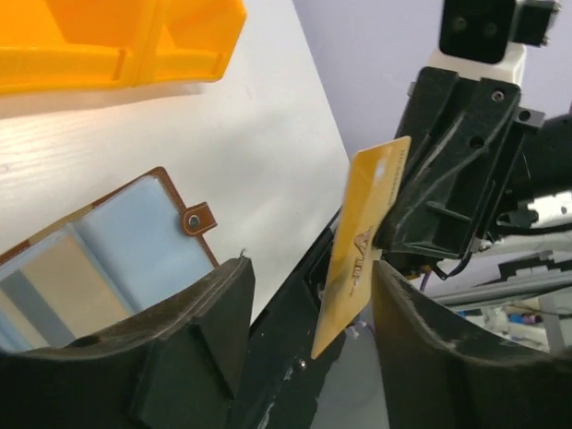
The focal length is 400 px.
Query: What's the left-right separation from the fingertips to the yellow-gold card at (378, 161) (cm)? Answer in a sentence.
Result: The left/right displacement of the yellow-gold card at (378, 161) relative to the tool tip is 2.5 centimeters right.
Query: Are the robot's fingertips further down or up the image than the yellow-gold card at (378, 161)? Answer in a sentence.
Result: In the image, the robot's fingertips appear further down.
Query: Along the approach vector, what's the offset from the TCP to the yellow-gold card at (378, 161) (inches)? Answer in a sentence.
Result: The approach-axis offset between the TCP and the yellow-gold card at (378, 161) is 1.2 inches.
